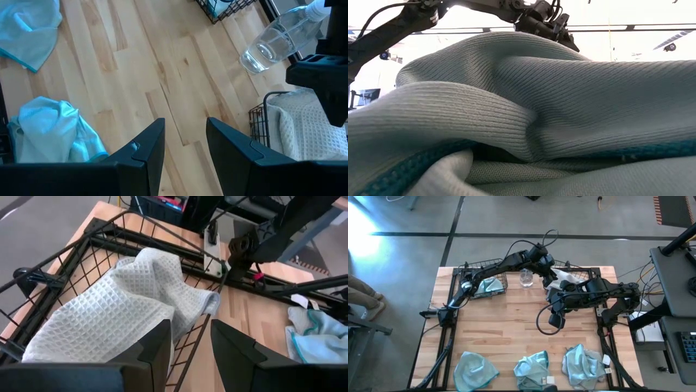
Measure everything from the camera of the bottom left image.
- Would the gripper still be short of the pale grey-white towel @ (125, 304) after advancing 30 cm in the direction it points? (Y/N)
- N
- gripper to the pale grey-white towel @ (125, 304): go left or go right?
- left
